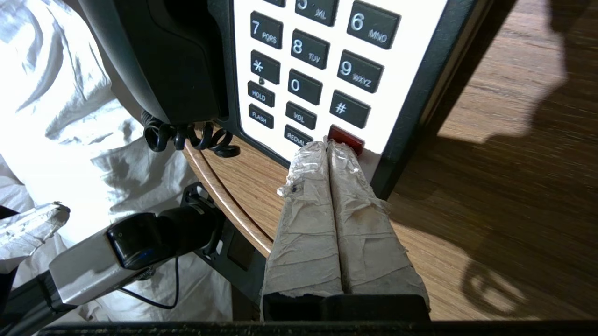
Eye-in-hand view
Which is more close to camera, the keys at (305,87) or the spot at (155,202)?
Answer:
The keys at (305,87).
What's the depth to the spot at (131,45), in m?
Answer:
About 0.116 m.
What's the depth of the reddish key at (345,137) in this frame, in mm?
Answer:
About 119 mm.
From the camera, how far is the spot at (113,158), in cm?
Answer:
About 59.0 cm.
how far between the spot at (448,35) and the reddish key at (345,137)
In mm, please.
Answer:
About 50 mm.
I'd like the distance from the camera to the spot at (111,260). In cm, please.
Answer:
About 41.4 cm.
